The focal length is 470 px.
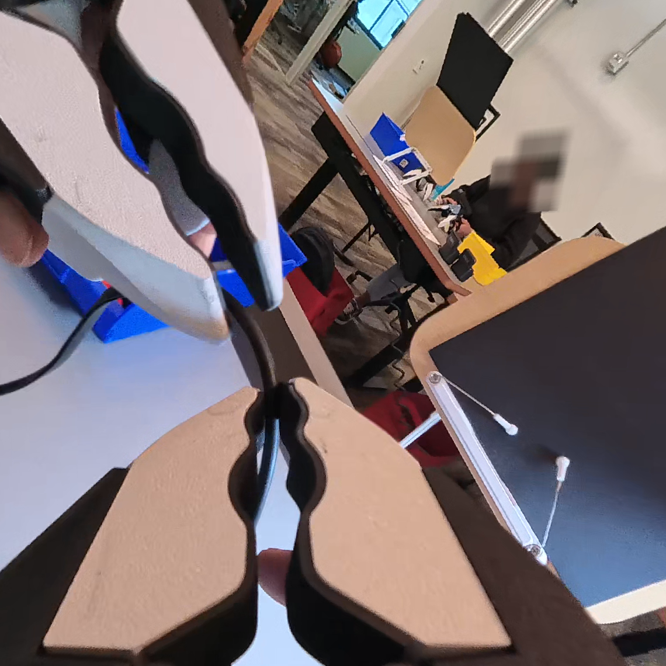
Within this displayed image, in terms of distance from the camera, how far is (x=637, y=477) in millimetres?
439

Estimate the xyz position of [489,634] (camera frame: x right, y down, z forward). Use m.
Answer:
(0.021, 0.042, 0.061)

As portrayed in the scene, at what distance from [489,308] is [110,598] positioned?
0.53 meters

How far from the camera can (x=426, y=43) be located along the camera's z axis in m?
5.19

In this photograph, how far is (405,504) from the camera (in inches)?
3.29

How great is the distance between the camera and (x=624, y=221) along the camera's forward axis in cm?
440.1

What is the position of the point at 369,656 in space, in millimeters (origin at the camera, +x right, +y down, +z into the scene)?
(5, 46, 60)

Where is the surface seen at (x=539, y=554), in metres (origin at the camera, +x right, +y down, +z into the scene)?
(0.184, 0.204, 0.418)

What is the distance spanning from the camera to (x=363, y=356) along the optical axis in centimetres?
274.0

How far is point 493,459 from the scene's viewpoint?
474mm

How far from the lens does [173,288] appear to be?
0.13 metres

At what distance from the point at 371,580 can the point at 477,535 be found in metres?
0.02

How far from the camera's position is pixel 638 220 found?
435.5 centimetres

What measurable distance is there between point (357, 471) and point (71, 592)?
2.16 inches

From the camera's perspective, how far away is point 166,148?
0.481 ft
